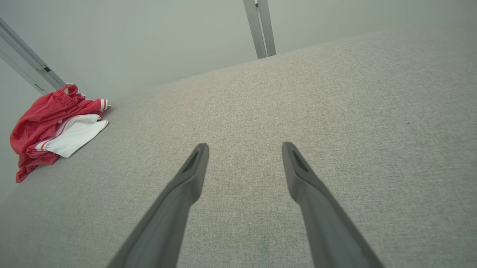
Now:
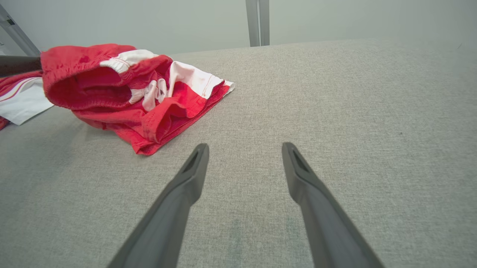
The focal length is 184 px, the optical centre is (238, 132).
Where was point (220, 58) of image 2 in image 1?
[230, 75]
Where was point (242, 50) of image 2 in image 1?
[250, 64]
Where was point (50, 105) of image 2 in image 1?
[91, 137]
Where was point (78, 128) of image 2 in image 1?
[117, 154]
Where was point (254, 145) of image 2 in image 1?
[269, 151]
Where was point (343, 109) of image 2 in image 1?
[350, 107]
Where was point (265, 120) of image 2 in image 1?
[277, 127]
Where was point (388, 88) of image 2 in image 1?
[393, 80]
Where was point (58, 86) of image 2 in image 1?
moved
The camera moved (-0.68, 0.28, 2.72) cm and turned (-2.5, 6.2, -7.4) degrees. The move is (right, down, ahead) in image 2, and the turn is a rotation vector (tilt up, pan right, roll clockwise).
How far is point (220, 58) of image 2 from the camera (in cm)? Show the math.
In image 1: (230, 75)
Lens distortion: small
Corrected for the turn = (230, 75) rotated by (2.5, -6.2, 7.4) degrees = (218, 64)
Shift in y = 64 - 58 = 6 px, too small to triangulate
Depth by eye ≈ 38.4 cm
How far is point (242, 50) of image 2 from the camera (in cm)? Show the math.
In image 1: (250, 64)
Lens distortion: small
Corrected for the turn = (250, 64) rotated by (2.5, -6.2, 7.4) degrees = (239, 56)
Shift in y = 56 - 50 = 6 px, too small to triangulate
Depth by eye ≈ 40.7 cm
